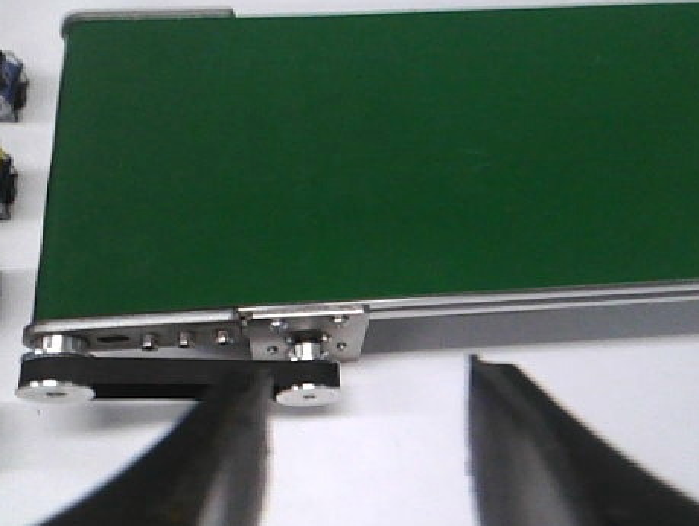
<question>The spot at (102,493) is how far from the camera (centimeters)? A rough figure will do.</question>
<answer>Approx. 8 cm</answer>
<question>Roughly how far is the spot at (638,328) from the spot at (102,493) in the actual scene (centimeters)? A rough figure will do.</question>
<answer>Approx. 33 cm</answer>
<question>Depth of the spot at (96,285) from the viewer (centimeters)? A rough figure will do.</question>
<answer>Approx. 29 cm</answer>
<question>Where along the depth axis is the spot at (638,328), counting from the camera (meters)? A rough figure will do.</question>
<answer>Approx. 0.36 m</answer>
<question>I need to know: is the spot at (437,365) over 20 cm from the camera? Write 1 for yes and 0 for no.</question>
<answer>1</answer>
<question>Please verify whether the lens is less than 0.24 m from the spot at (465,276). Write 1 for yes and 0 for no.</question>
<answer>0</answer>
